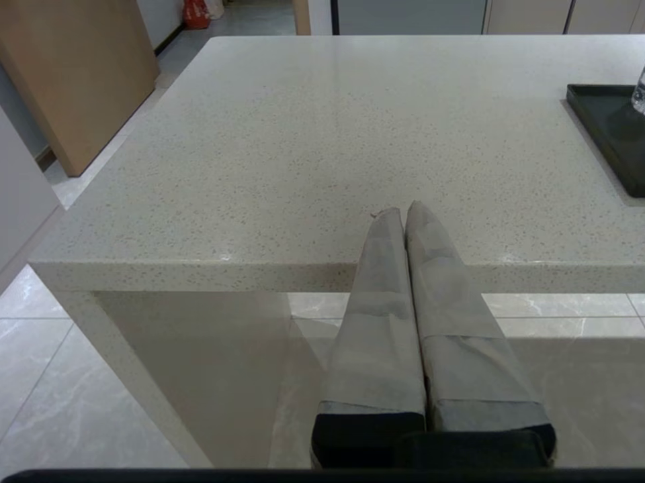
Q: Measure the spot at (551, 55) to the spot at (594, 211), straight line.
[A] 131 mm
[B] 438 mm
[C] 239 mm
A: [B]
Q: Measure the spot at (234, 424) to the spot at (490, 90), straight line.
[A] 1620 mm
[B] 740 mm
A: [B]
Q: Measure the spot at (32, 359) to the spot at (335, 174), straight line.
[A] 1436 mm
[B] 917 mm
A: [A]
